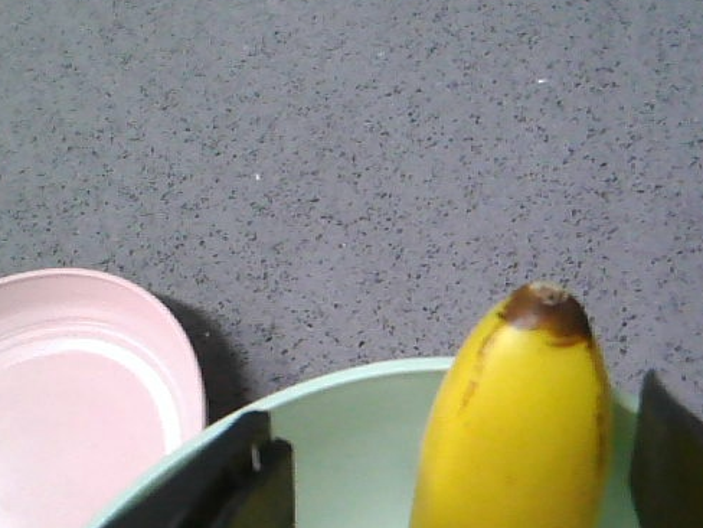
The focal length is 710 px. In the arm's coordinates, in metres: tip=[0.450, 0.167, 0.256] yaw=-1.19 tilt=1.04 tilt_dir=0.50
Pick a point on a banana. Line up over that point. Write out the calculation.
Banana: at (516, 443)
Where the gripper would land: (480, 491)
Error right in the picture ~ 0.008 m
Error up in the picture ~ 0.006 m
Picture right, in the arm's axes = (cos(yaw), sin(yaw)) = (cos(-1.19), sin(-1.19)) = (0.372, -0.928)
Picture up, in the arm's axes = (-sin(yaw), cos(yaw)) = (0.928, 0.372)
Move = error right * picture right + error up * picture up = 0.008 * (0.372, -0.928) + 0.006 * (0.928, 0.372) = (0.009, -0.005) m
Goal = tip + move = (0.450, 0.167) + (0.009, -0.005) = (0.459, 0.162) m
Length of the move = sqrt(0.009**2 + (-0.005)**2) = 0.010 m
Lined up to begin with (within 0.02 m)? 0.010 < 0.02, so yes
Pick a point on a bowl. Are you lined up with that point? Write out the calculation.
Bowl: at (353, 423)
Where the gripper would land: (480, 491)
Error right in the picture ~ -0.037 m
Error up in the picture ~ 0.033 m
Picture right, in the arm's axes = (cos(yaw), sin(yaw)) = (cos(-1.19), sin(-1.19)) = (0.372, -0.928)
Picture up, in the arm's axes = (-sin(yaw), cos(yaw)) = (0.928, 0.372)
Move = error right * picture right + error up * picture up = -0.037 * (0.372, -0.928) + 0.033 * (0.928, 0.372) = (0.017, 0.047) m
Goal = tip + move = (0.450, 0.167) + (0.017, 0.047) = (0.467, 0.214) m
Length of the move = sqrt(0.017**2 + 0.047**2) = 0.050 m
Lined up (within 0.02 m)? 0.050 >= 0.02, so no
